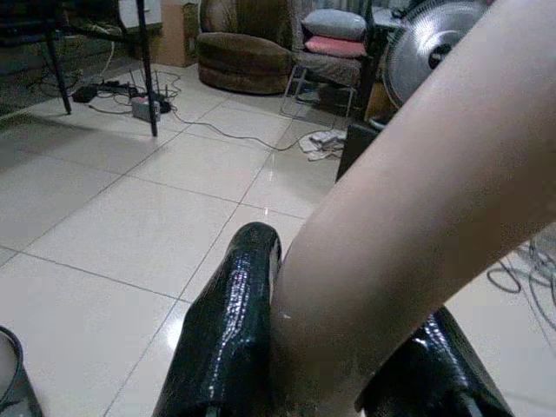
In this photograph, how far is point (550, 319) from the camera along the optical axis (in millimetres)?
1015

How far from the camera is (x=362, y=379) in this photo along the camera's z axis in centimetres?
6.1

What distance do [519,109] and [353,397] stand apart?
0.056 meters

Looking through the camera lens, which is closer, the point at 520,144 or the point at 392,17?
the point at 520,144

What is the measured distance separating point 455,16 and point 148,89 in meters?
1.205

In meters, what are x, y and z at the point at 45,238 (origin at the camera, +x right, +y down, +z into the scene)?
(-0.699, 0.097, 1.058)

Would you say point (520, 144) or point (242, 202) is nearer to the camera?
point (520, 144)

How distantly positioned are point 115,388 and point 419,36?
4.332 ft

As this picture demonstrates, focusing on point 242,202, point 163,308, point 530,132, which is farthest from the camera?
point 242,202

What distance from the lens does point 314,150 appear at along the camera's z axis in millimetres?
1649

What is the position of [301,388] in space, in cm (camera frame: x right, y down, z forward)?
(0.4, 3.2, 6.2)

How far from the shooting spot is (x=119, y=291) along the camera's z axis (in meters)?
0.945

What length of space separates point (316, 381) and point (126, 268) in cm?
105.0

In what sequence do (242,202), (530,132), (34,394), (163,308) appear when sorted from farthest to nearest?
(242,202) > (163,308) > (34,394) > (530,132)

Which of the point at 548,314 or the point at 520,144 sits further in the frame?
the point at 548,314

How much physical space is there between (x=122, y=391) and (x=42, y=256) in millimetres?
490

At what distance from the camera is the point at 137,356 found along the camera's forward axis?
0.820m

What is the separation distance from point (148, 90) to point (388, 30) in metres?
1.009

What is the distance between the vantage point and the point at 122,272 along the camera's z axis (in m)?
0.993

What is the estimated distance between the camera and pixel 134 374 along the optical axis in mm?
788

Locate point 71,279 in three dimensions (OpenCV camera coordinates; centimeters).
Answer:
(-56.0, 19.9, 95.6)

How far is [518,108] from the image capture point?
56 millimetres

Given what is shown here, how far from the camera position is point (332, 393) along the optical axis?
0.201 feet
